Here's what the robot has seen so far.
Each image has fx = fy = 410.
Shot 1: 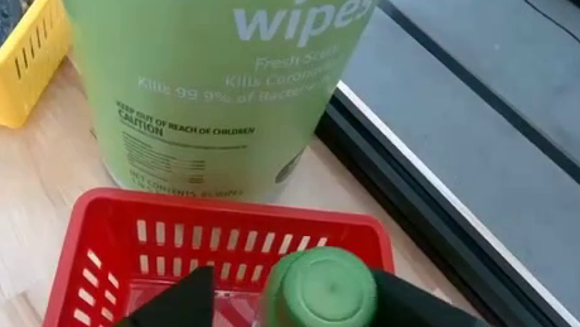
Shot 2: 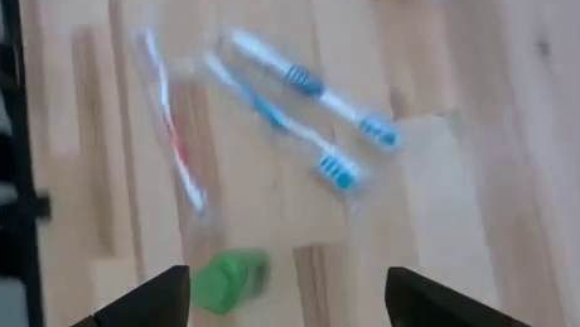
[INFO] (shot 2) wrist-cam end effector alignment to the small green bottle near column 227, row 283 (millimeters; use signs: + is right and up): [-24, -63]
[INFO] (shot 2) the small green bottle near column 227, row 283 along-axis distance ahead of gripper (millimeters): 108
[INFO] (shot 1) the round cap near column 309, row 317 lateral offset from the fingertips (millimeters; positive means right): 2
